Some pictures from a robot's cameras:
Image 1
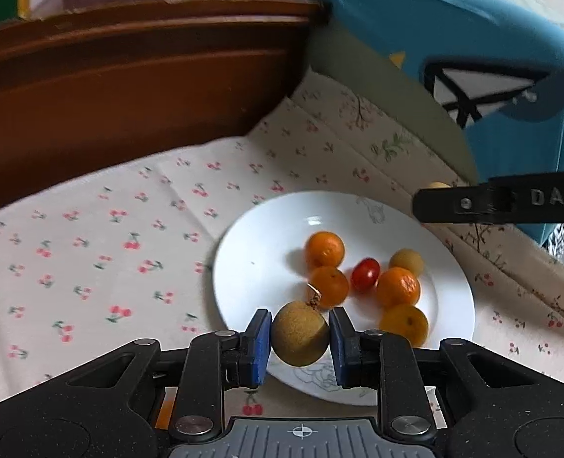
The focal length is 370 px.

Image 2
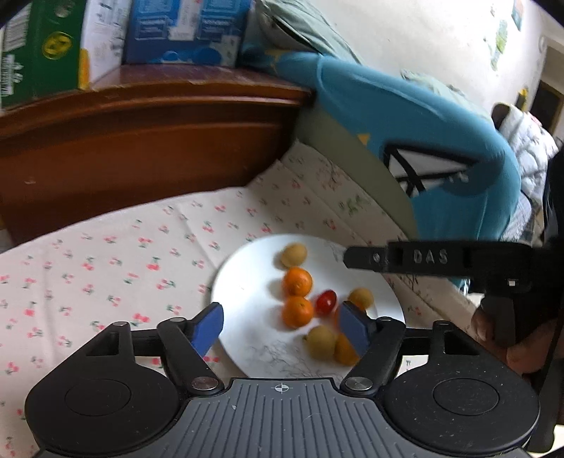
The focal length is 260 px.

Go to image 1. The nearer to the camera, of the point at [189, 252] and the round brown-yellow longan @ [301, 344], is the round brown-yellow longan @ [301, 344].
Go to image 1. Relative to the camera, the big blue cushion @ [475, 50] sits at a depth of 232 mm.
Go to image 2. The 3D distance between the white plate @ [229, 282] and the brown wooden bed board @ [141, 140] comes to 202 mm.
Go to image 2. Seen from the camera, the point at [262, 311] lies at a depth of 246 mm.
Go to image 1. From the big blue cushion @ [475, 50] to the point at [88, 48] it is 320 mm.
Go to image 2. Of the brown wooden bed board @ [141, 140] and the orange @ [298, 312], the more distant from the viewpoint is the brown wooden bed board.
